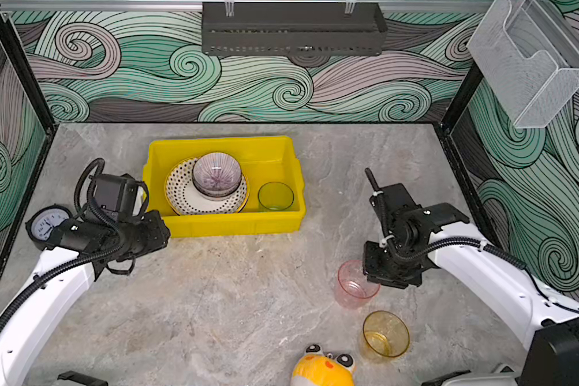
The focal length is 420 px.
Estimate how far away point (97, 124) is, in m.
1.247
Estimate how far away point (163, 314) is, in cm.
88.0
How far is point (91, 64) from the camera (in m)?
1.120
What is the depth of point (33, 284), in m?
0.489
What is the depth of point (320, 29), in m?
0.967
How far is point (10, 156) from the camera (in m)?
1.074
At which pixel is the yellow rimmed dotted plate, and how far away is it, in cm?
(182, 195), 102.7 cm
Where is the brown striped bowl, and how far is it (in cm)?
(215, 174), 102.5 cm
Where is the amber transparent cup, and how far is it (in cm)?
(385, 338), 83.5 cm
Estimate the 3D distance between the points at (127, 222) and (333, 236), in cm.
52.3
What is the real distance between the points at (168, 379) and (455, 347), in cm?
56.8
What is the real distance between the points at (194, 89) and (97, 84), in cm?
26.6
